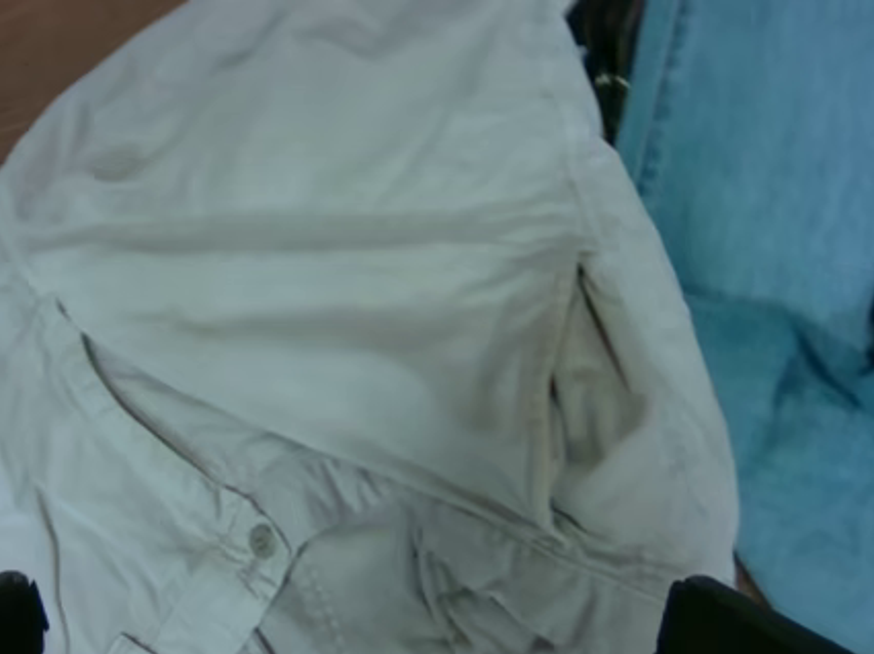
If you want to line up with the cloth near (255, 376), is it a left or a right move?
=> Left.
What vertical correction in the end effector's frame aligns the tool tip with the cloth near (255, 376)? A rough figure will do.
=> 82 millimeters down.
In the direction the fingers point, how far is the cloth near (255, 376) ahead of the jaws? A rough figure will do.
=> Approximately 250 millimeters.
